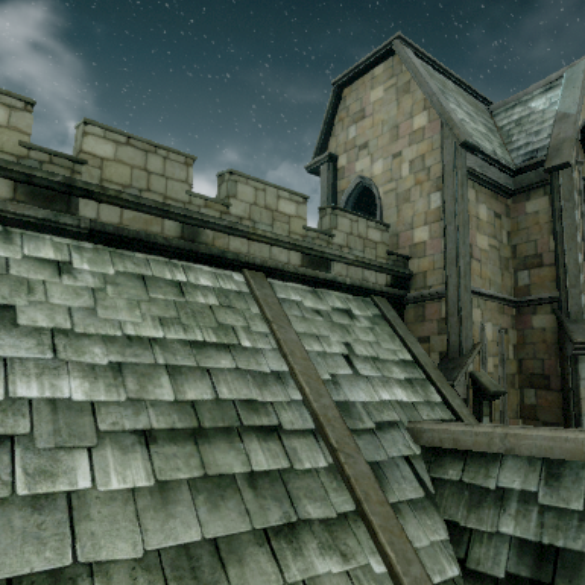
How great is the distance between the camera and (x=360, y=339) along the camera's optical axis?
11.4 m

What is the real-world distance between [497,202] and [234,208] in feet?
27.8

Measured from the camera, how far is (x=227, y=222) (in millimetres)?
10803

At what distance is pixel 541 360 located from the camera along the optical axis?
13477mm

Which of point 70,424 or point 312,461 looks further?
point 312,461

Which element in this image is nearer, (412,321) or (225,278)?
(225,278)

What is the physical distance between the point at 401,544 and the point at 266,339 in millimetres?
4449

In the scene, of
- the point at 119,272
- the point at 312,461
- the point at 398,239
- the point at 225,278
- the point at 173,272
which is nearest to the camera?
the point at 312,461

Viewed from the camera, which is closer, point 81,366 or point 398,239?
point 81,366

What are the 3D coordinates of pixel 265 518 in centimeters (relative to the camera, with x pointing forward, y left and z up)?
(638, 35, -303)

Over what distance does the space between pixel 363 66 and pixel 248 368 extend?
12.9m

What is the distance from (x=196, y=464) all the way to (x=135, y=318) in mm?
2882

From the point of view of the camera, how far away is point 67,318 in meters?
7.64

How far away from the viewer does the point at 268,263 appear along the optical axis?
37.4 ft

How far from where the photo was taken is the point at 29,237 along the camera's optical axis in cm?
872

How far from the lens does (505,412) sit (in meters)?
13.3

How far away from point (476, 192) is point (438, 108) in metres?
2.62

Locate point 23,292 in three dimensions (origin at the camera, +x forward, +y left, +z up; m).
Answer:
(7.64, 3.95, -0.02)

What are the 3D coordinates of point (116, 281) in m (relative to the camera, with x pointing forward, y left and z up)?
(8.87, 3.04, 0.16)

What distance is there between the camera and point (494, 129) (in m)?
16.9

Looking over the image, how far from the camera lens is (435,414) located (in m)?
10.4

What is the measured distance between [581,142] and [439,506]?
545 inches

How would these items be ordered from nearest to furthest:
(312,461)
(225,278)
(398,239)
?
1. (312,461)
2. (225,278)
3. (398,239)
